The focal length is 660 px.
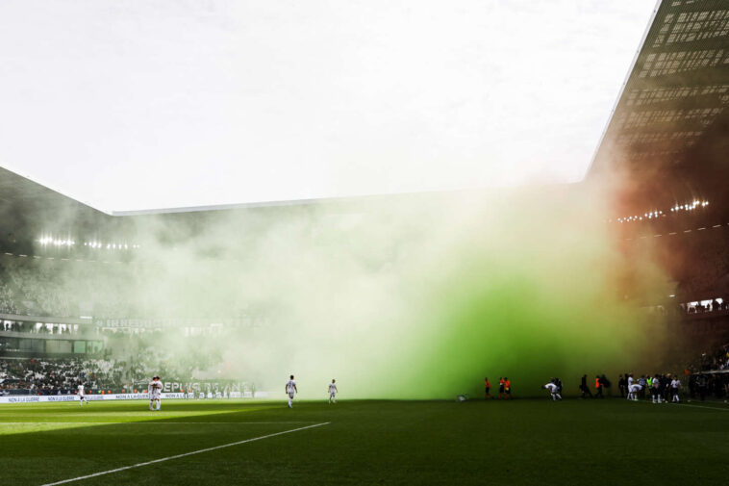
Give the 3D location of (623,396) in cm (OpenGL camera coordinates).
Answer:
(1270, -749, -3216)

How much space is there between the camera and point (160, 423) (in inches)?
608

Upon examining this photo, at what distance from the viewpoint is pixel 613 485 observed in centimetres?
606

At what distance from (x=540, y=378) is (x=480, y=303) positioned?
519 centimetres

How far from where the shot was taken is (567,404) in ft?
77.0

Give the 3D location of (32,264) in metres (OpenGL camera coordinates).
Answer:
(-28.09, -1.79, -55.47)

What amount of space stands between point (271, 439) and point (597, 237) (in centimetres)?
2849

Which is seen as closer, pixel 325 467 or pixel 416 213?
pixel 325 467

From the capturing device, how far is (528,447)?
30.3ft

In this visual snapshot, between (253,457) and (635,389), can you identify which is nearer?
(253,457)

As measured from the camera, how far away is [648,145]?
144 ft

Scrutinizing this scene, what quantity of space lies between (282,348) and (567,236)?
19723 mm

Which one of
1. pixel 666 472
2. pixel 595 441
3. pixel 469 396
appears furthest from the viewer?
pixel 469 396

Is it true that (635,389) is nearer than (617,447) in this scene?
No

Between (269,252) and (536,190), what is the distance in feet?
70.1

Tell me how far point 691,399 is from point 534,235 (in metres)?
10.5

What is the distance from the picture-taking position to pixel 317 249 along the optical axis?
42094 millimetres

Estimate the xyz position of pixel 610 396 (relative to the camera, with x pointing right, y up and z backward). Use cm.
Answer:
(1203, -753, -3212)

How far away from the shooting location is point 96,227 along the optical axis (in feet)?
180

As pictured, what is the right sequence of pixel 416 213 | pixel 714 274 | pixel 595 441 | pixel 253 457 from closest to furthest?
pixel 253 457
pixel 595 441
pixel 416 213
pixel 714 274

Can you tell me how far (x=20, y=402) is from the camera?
35.9 m

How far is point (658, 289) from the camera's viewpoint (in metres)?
48.9

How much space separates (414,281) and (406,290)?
623mm
